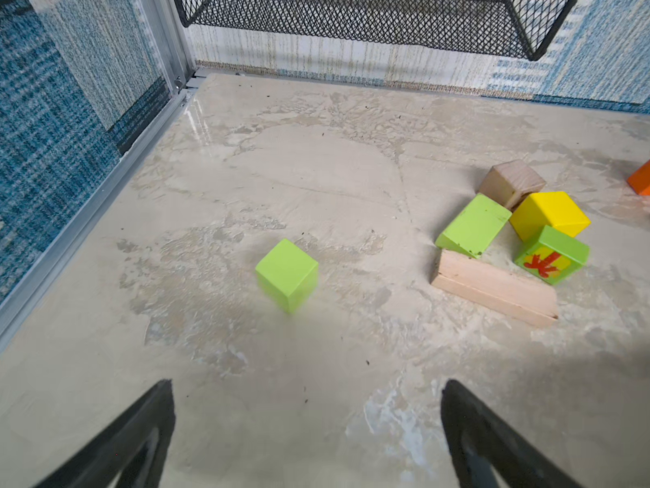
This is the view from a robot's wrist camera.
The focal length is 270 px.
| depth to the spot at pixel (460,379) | 17cm |
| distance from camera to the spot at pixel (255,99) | 33cm |
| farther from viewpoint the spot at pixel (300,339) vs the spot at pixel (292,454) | The spot at pixel (300,339) |
